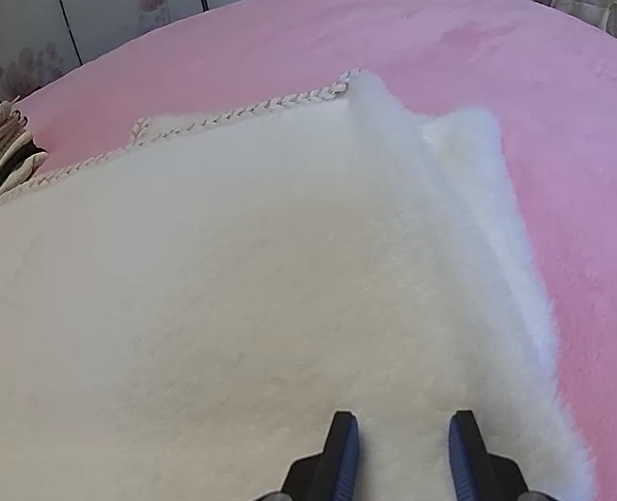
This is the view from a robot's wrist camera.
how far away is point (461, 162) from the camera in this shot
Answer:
Roughly 19.4 cm from the viewpoint.
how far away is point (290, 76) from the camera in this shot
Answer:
Roughly 38.4 cm from the viewpoint.
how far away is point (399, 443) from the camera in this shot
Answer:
Roughly 11.1 cm from the viewpoint.
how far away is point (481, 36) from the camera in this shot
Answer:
Roughly 38.9 cm from the viewpoint.
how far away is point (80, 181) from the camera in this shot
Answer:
Roughly 26.5 cm from the viewpoint.
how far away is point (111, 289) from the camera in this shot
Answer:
Roughly 18.6 cm from the viewpoint.
